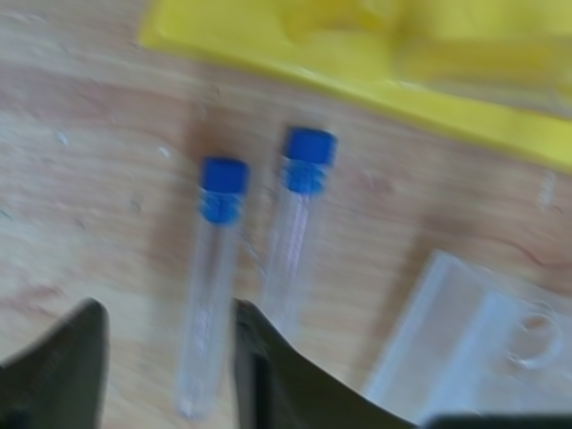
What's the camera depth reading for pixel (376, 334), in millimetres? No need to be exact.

195 mm.

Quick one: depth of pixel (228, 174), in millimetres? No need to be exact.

165 mm.

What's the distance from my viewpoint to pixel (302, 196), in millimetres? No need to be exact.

171 mm.

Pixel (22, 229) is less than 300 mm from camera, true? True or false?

True.

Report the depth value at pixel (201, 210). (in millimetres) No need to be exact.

168 mm.

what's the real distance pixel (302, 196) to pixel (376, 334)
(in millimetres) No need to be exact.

56 mm.

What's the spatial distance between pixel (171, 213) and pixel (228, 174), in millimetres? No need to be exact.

23 mm.

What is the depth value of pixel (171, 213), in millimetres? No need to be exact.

175 mm.

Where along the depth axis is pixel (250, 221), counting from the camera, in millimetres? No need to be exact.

179 mm.

